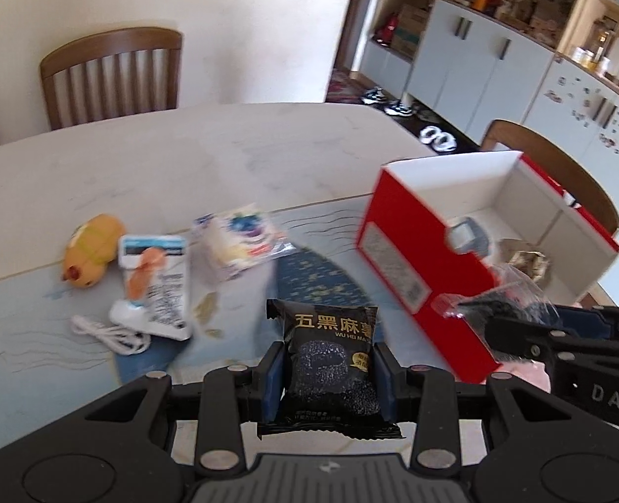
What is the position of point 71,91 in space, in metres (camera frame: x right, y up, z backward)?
(-0.719, 0.482, -0.869)

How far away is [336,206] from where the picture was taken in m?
0.47

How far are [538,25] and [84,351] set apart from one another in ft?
8.34

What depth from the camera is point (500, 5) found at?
1.87 metres

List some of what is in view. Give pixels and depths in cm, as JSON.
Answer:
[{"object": "bench", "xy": [183, 160], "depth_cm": 48.0}]

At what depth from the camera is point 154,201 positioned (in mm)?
415

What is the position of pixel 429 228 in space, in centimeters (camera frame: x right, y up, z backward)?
(10.6, 2.0, -31.4)

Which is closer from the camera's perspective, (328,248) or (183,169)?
(328,248)

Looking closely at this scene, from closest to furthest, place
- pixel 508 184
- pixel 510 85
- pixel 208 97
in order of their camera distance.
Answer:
pixel 508 184
pixel 208 97
pixel 510 85

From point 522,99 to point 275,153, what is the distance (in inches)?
75.18

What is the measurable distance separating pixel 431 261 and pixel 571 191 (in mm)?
732

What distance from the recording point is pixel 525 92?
67.37 inches

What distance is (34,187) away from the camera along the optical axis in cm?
39.4

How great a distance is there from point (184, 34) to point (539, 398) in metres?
1.27

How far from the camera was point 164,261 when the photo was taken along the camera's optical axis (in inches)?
13.64

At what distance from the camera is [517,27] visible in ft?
5.70

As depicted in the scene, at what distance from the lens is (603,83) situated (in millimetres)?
1275

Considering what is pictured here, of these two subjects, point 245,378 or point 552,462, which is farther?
point 245,378
